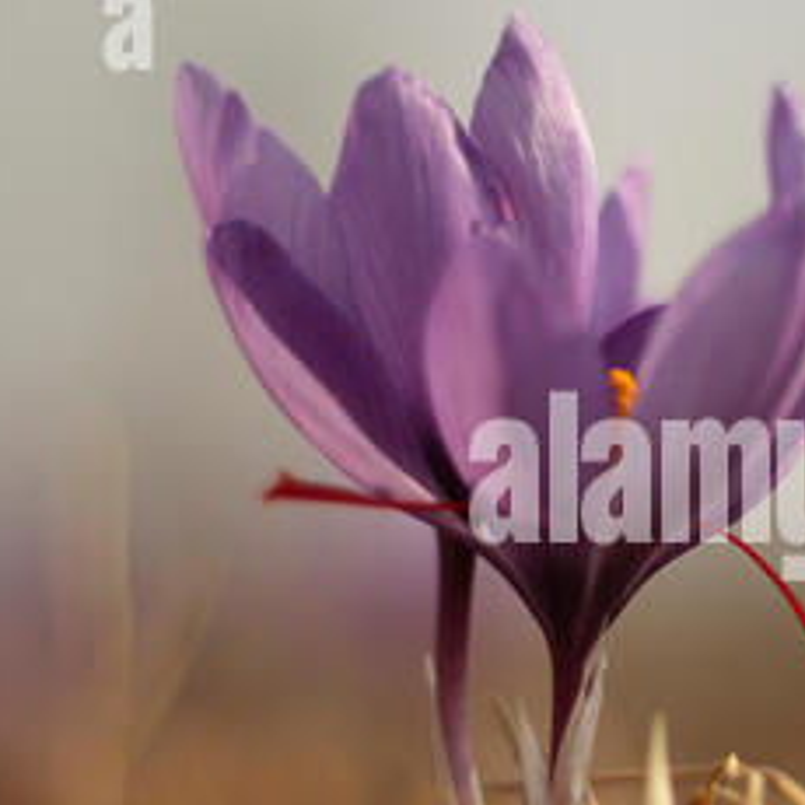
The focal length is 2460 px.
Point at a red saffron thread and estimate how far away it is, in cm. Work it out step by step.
Position in the image: (351, 498)
Edge pixels: (271, 488), (463, 509)
Apparent size = √((463 - 271)² + (509 - 488)²) = 193 px
Physical size ≈ 1.7 cm
Depth = focal length · physical size / apparent size = 2460 · 1.7 / 193 = 21.7 cm
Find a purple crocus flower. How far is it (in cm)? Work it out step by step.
Position in the image: (488, 313)
Edge pixels: (180, 131), (761, 495)
Apparent size = √((761 - 180)² + (495 - 131)²) = 686 px
Physical size ≈ 6.1 cm
Depth = focal length · physical size / apparent size = 2460 · 6.1 / 686 = 21.9 cm
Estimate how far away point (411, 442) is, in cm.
22.5
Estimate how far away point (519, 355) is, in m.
0.215
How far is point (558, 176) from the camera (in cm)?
22.9
